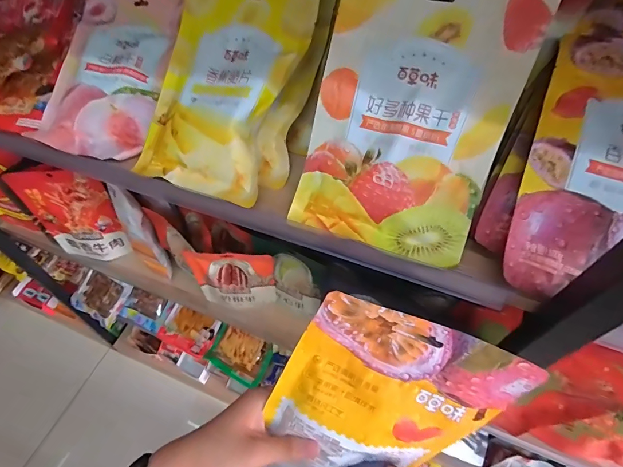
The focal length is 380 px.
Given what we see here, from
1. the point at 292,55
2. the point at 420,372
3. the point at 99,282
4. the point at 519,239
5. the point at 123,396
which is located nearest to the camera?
the point at 420,372

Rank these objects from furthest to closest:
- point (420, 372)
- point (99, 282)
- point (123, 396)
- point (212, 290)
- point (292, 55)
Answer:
point (123, 396), point (99, 282), point (212, 290), point (292, 55), point (420, 372)

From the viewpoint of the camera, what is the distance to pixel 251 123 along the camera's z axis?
0.398m

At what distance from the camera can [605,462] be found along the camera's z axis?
570mm

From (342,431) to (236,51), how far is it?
1.311 feet

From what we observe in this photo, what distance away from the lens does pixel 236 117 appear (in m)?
0.390

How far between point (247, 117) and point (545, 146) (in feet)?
0.912

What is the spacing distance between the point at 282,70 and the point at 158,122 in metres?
0.159

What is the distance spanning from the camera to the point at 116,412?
135.3 centimetres

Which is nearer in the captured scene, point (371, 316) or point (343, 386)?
point (371, 316)

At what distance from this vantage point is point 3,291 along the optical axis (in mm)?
1406

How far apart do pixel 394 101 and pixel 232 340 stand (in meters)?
0.797

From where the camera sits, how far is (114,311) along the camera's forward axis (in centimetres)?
100.1

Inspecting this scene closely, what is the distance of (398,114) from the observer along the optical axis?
35.5 cm

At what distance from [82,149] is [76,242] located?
0.354m

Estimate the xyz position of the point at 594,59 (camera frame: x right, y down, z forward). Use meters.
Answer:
(0.252, -0.155, 0.368)

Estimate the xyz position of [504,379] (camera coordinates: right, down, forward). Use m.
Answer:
(0.142, 0.110, 0.289)

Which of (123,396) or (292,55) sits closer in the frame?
(292,55)

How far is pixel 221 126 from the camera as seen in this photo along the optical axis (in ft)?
1.266

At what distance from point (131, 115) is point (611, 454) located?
786 millimetres

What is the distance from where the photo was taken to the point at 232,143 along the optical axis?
1.267ft

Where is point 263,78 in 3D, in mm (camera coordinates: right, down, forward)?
(-52, -162, 401)
